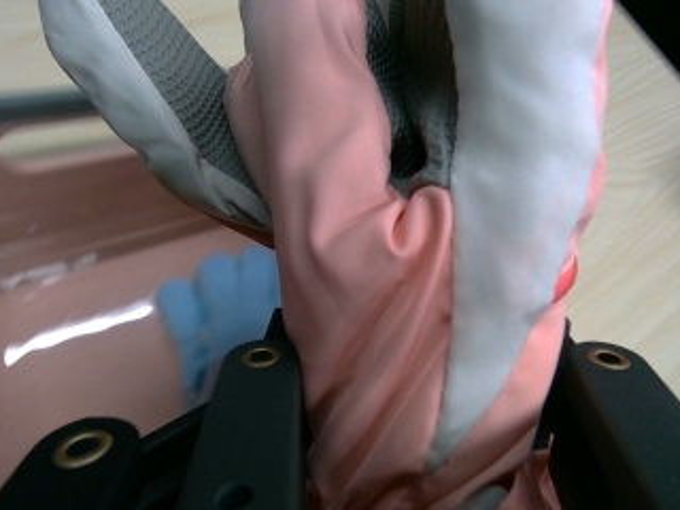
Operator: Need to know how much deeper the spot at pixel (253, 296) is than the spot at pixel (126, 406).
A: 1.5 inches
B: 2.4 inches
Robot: A
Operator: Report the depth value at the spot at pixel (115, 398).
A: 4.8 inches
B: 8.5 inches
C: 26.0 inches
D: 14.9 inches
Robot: B
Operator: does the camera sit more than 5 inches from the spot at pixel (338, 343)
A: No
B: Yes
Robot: A
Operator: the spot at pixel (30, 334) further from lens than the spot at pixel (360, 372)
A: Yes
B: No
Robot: A
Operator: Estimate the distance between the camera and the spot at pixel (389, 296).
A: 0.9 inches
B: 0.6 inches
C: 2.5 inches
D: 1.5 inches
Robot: C
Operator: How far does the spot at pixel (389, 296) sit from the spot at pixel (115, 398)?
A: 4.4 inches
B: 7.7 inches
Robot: B
